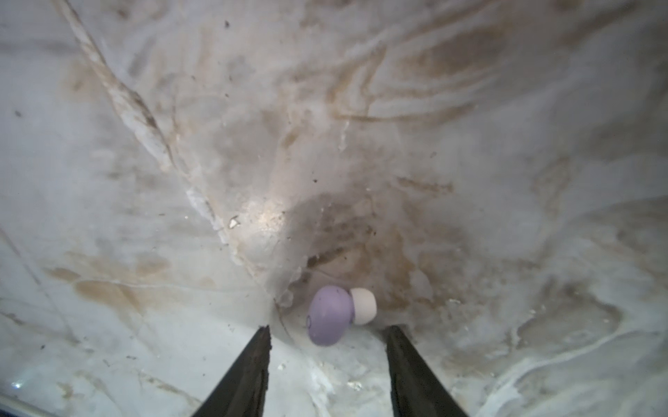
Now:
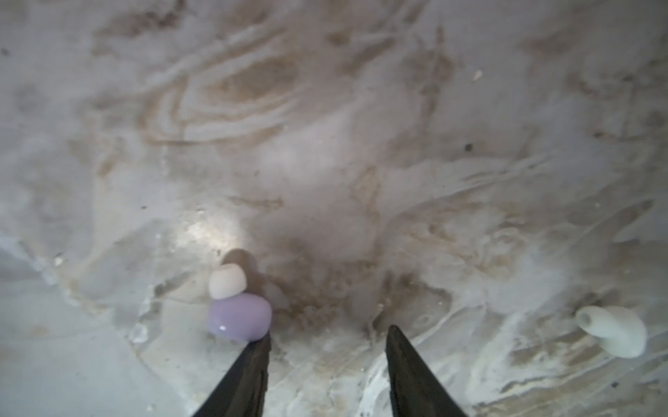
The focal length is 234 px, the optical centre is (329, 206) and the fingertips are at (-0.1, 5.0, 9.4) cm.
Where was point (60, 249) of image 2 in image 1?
[236, 212]
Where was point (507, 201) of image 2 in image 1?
out of view
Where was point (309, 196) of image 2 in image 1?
[484, 184]
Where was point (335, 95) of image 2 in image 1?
[543, 71]
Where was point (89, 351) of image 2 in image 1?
[242, 306]
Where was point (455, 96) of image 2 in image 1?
out of view
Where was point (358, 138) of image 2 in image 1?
[558, 122]
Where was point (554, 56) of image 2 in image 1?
out of view
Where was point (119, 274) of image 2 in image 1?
[280, 242]
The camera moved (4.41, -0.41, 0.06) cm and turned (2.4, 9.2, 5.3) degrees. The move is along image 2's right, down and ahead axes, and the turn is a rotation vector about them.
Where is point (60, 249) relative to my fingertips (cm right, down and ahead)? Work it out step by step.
In image 1: (236, 212)
Lens distortion: small
With the camera's turn undone = (236, 212) rotated by (-2.4, -9.2, -5.3) degrees = (190, 234)
Parallax in x = 190 − 60 = 130 px
Pixels from centre = 190 − 329 = -139 px
Depth = (focal length × move right − pixels from centre × move ahead) / parallax = (234 × 4.41 − (-139) × 0.06) / 130 = (1031.94 − (-8.34)) / 130 = 1040.28 / 130 = 8.0 cm
Right of the camera = (x − centre x) × depth / focal length = (60 − 329) × 8.0 / 234 = -9.2 cm
Down from the camera = (y − centre y) × depth / focal length = (249 − 206) × 8.0 / 234 = 1.5 cm
From the fingertips = (right, down, depth) − fingertips = (-9.2, 1.5, 8.0) − (-0.1, 5.0, 9.4) = (-9.1, -3.5, -1.4) cm
Between the fingers? no
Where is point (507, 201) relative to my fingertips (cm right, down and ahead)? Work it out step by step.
In image 1: out of view, so can't triangulate
Depth ≈ 9.2 cm
Right of the camera = (x − centre x) × depth / focal length = (507 − 329) × 9.2 / 234 = 7.0 cm
Down from the camera = (y − centre y) × depth / focal length = (201 − 206) × 9.2 / 234 = -0.2 cm
From the fingertips = (right, down, depth) − fingertips = (7.0, -0.2, 9.2) − (-0.1, 5.0, 9.4) = (7.1, -5.2, -0.2) cm
Between the fingers? no
